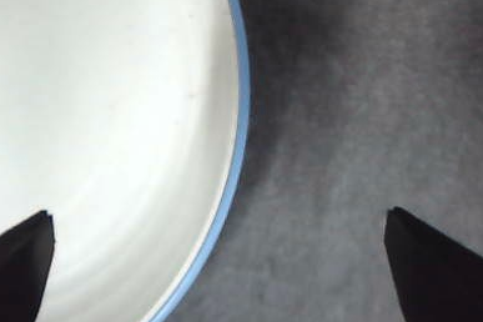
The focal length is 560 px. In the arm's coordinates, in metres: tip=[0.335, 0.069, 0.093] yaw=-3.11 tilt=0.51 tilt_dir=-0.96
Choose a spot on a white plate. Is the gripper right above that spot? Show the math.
White plate: pixel (29, 50)
Going straight down, the gripper lands at: (275, 193)
Gap right in the picture ≈ -0.086 m
Gap up in the picture ≈ 0.047 m
Picture right, in the arm's axes = (cos(yaw), sin(yaw)) = (cos(-3.11), sin(-3.11)) = (-1.000, -0.032)
Picture up, in the arm's axes = (-sin(yaw), cos(yaw)) = (0.032, -1.000)
Move = gap right × picture right + gap up × picture up = -0.086 × (-1.000, -0.032) + 0.047 × (0.032, -1.000) = (0.088, -0.044) m
Target = tip + move = (0.335, 0.069) + (0.088, -0.044) = (0.423, 0.025) m
Length of the move = √(0.088² + (-0.044)²) = 0.098 m
Lined up (within 0.02 m)? 0.098 ≥ 0.02, so no
